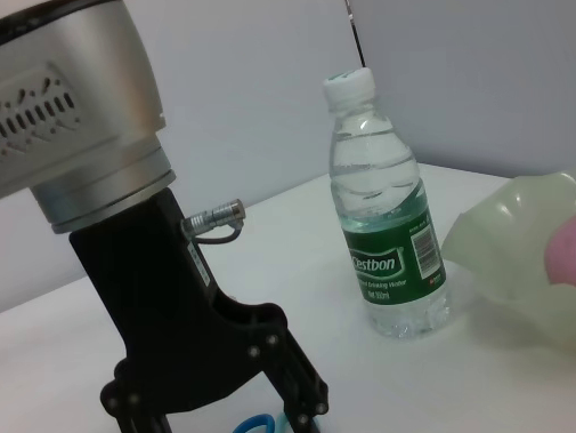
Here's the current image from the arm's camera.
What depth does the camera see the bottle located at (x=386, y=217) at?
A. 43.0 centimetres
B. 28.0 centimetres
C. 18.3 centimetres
A.
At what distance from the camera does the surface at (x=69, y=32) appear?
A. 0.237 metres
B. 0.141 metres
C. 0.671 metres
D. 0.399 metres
A.
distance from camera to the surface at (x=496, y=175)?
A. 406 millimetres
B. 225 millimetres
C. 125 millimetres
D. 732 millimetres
D.
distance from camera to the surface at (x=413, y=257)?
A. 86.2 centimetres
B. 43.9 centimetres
B.
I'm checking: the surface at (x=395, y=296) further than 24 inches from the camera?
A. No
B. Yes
A.
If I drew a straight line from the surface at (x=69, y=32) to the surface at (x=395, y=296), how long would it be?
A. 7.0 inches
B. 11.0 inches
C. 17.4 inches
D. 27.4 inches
B.
